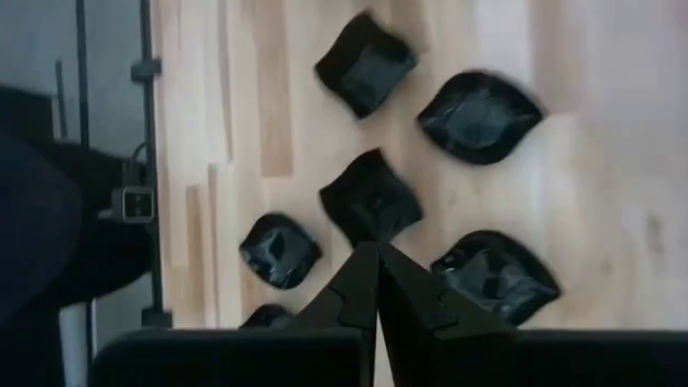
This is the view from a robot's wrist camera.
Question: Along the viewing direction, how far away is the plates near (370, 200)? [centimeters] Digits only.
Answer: 35.9

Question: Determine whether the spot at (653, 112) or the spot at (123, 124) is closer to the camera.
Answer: spot at (653, 112)

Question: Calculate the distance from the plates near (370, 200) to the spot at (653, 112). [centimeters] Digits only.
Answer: 25.8

